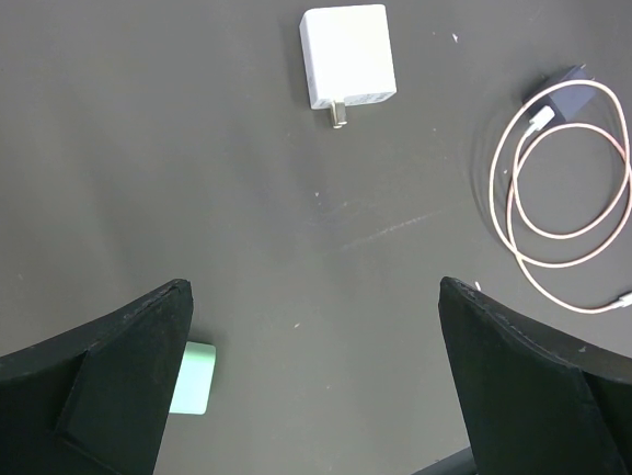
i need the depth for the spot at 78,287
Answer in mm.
273 mm
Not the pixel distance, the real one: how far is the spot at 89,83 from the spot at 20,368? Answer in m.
0.246 m
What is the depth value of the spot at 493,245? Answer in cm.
33.0 cm
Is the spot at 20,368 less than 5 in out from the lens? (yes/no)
yes
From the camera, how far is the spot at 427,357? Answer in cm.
32.4 cm
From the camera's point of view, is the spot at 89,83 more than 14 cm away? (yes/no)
yes
